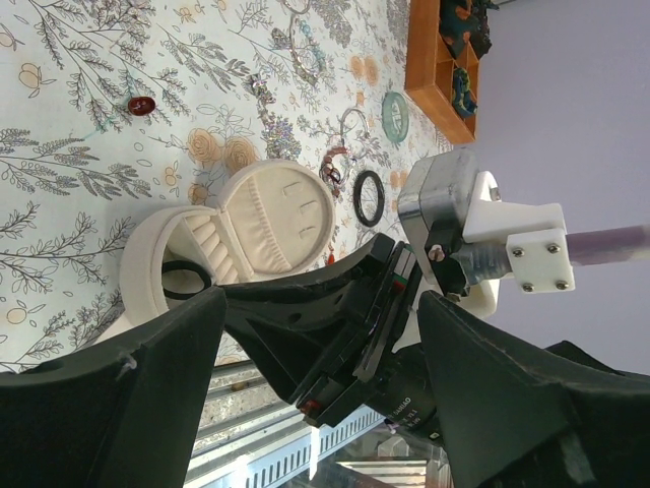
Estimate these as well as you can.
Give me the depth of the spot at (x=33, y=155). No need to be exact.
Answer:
Approx. 223 mm.
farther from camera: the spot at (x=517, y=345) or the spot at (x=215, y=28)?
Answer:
The spot at (x=215, y=28).
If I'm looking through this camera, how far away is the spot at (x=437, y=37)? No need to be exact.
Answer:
Approx. 620 mm.
